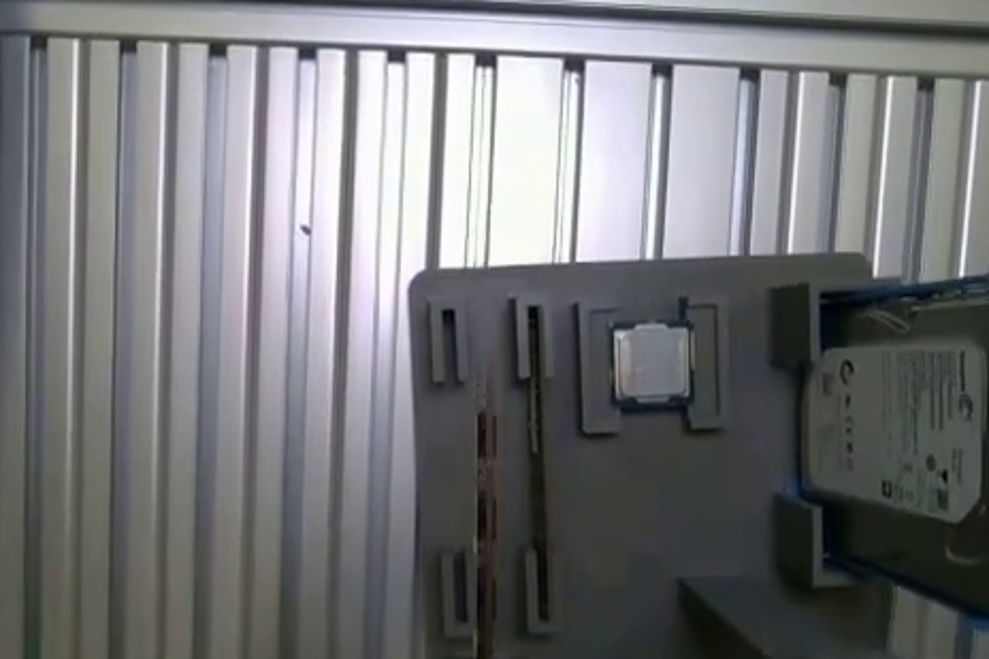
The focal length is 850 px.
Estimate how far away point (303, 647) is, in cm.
38.8
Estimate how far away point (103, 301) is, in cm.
37.7
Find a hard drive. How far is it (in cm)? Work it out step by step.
Location: (949, 431)
Edges: (952, 282), (952, 602)
Span in the image = 602 - 282 = 320 px
True span ≈ 10.4 cm
Depth = focal length * true span / span in the image = 850 * 10.4 / 320 = 27.6 cm
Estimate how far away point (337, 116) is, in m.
0.373
